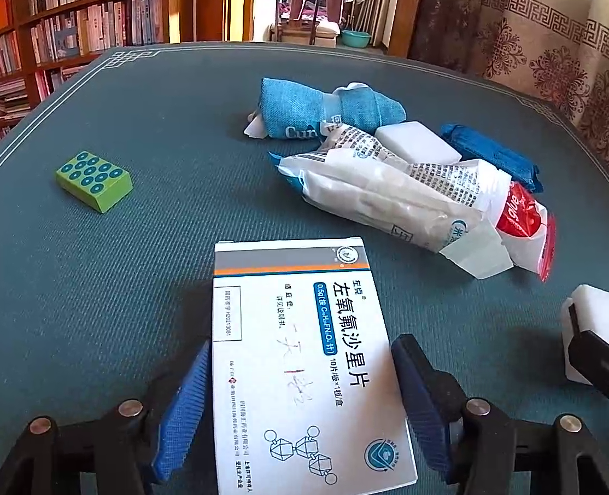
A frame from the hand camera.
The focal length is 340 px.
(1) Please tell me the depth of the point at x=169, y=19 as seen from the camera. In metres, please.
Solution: 0.908
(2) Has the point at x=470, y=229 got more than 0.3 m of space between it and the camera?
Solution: No.
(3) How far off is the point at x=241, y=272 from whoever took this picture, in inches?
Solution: 5.0
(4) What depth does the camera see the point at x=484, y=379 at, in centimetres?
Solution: 13.8
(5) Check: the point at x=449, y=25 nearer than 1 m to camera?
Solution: Yes.
